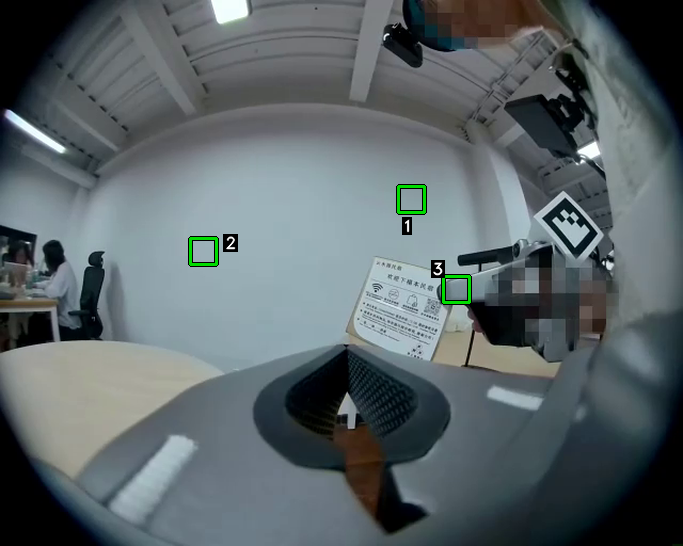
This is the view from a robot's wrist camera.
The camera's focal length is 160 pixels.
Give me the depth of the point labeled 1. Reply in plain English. The point labeled 1 has a depth from the camera of 45.8 inches.
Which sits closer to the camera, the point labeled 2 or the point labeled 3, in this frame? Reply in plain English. Checking the point labeled 2 against the point labeled 3, the one with less depth is the point labeled 3.
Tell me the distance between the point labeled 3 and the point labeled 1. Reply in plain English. The point labeled 3 and the point labeled 1 sit about 48.7 inches from each other.
